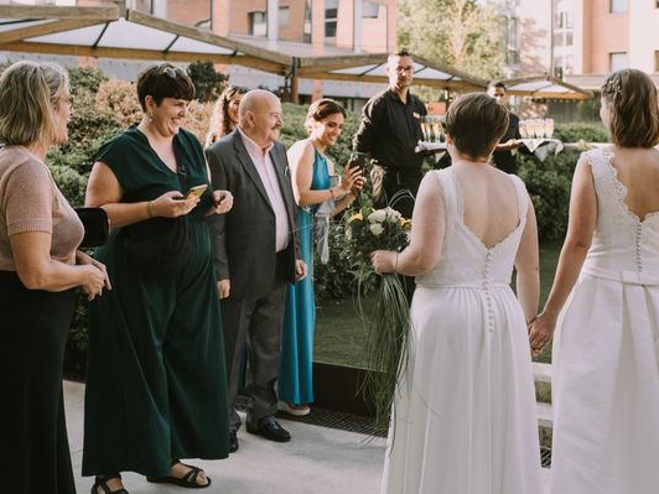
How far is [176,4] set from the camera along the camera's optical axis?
131 feet

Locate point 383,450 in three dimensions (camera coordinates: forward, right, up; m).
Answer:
(5.92, 0.33, -1.23)

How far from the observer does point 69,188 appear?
7.54m

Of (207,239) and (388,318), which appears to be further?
(207,239)

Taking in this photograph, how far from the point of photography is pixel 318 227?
6.49 m

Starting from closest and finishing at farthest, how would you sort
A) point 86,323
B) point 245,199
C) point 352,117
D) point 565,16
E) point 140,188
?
1. point 140,188
2. point 245,199
3. point 86,323
4. point 352,117
5. point 565,16

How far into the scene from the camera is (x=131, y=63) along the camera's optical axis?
2702 centimetres

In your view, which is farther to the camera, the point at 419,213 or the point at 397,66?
the point at 397,66

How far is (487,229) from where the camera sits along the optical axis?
3.81m

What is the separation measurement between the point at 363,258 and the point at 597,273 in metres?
1.03

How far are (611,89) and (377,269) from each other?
49.1 inches

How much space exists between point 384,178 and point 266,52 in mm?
11319

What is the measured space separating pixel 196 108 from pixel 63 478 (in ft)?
24.6

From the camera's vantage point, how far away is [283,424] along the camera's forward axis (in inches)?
253

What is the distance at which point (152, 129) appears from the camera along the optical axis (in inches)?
193

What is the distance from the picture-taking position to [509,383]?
382cm

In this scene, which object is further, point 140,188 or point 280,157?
point 280,157

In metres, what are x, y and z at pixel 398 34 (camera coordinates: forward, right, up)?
(72.81, 5.14, 15.94)

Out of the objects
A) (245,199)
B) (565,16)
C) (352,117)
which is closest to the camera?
(245,199)

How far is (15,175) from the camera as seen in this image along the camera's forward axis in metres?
3.54

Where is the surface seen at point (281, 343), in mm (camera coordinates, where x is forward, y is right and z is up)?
(6442, -315, -637)

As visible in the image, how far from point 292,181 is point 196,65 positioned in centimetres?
1223

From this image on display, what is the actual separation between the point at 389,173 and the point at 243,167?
7.39 ft
